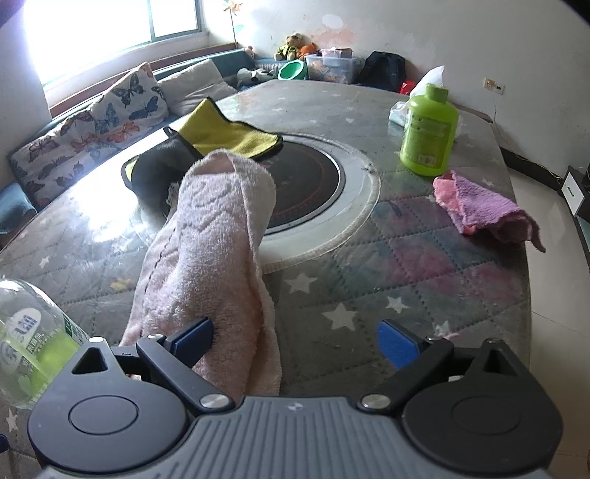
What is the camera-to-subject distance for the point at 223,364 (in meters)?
0.133

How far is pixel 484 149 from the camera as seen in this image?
0.406 m

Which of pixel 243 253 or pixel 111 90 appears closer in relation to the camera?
pixel 243 253

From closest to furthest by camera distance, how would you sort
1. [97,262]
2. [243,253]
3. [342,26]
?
1. [243,253]
2. [97,262]
3. [342,26]

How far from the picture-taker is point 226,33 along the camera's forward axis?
7.213ft

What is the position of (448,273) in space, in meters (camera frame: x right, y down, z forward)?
(0.136, 0.017, 0.213)

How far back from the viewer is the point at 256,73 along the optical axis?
2.026 m

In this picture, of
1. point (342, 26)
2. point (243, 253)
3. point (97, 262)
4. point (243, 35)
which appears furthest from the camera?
point (243, 35)

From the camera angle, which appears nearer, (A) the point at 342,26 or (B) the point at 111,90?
(B) the point at 111,90

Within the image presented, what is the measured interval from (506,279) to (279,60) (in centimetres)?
269.4

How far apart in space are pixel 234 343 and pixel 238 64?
272.6 cm

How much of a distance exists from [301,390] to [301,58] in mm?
2530

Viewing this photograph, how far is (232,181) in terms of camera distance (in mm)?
204

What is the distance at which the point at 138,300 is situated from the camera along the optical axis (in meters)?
0.176

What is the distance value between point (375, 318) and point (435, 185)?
196 millimetres

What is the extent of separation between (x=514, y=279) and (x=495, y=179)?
214 mm

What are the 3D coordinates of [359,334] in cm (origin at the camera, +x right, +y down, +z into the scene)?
(4.6, 5.5, 18.2)

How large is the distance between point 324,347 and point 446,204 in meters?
0.205

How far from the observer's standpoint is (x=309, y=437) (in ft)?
0.137

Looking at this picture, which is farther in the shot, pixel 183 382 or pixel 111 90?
pixel 111 90

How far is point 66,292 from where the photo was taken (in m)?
0.213

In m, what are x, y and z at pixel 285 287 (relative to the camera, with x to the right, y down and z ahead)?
(-0.006, 0.025, 0.214)

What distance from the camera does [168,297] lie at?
0.158 m
